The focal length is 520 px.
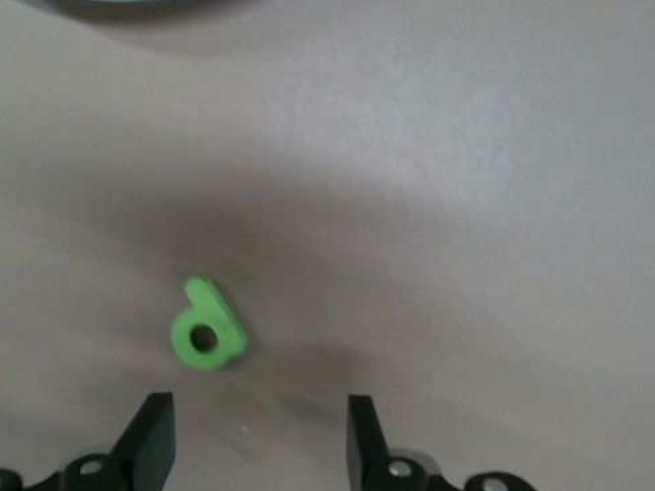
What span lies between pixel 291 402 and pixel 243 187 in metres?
0.085

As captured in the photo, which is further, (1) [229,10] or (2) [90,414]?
(2) [90,414]

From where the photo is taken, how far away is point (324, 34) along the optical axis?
180 millimetres

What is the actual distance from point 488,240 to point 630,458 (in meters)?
0.104

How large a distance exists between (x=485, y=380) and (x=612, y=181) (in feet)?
0.284

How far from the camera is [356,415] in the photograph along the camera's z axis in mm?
143

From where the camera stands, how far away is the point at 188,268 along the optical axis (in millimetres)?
193

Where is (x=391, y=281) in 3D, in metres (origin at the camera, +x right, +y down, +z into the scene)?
(0.024, 0.013, 0.195)

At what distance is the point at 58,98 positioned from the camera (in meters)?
0.182

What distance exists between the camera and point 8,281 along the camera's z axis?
193 millimetres

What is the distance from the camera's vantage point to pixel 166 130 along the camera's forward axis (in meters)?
0.185

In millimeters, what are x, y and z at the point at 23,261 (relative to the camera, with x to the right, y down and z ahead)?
(-117, 6, 192)

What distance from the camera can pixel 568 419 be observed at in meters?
0.205

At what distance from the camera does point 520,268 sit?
195mm

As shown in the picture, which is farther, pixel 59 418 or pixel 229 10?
pixel 59 418

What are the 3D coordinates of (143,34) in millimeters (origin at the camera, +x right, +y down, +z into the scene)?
(-66, -76, 179)

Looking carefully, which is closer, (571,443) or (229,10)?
(229,10)

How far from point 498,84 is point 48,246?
0.176m

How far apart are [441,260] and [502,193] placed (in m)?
0.033

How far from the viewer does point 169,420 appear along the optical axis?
5.96 inches

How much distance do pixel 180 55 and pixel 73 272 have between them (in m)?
0.091
